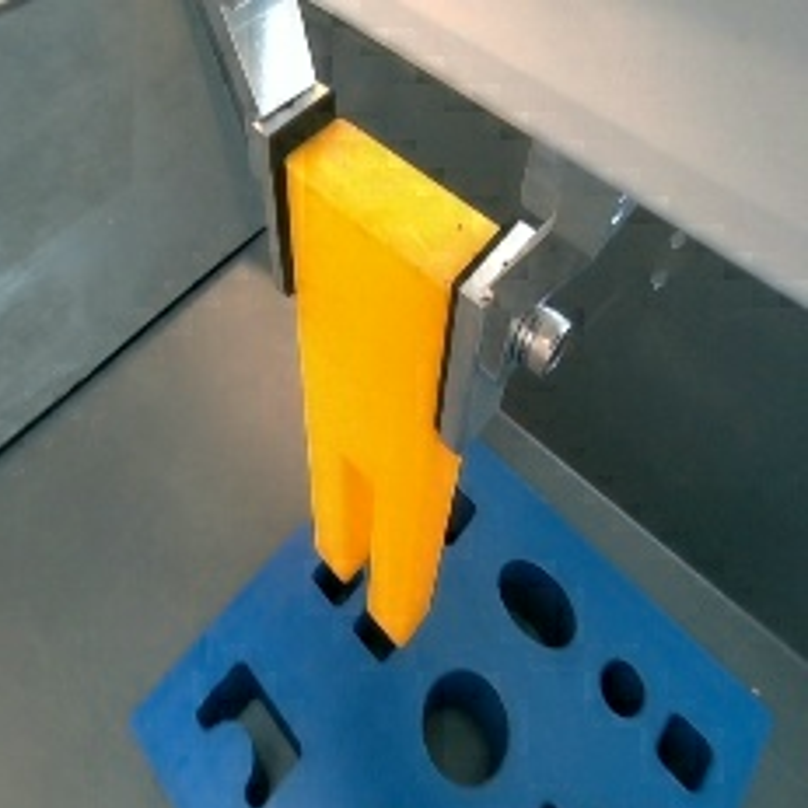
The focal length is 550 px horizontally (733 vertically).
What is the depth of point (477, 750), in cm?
30.5
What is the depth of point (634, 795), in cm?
25.2
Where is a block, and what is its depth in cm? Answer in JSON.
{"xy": [379, 407], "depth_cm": 14.8}
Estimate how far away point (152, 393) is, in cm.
43.1
